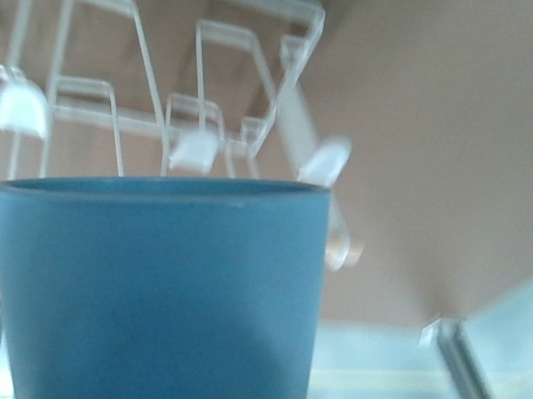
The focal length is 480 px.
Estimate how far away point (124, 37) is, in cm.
34.1
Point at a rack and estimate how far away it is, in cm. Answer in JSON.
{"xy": [102, 97], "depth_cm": 37.6}
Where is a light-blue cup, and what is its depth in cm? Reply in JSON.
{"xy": [163, 350], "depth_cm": 8.3}
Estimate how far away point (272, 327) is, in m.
0.090
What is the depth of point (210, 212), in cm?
7.6
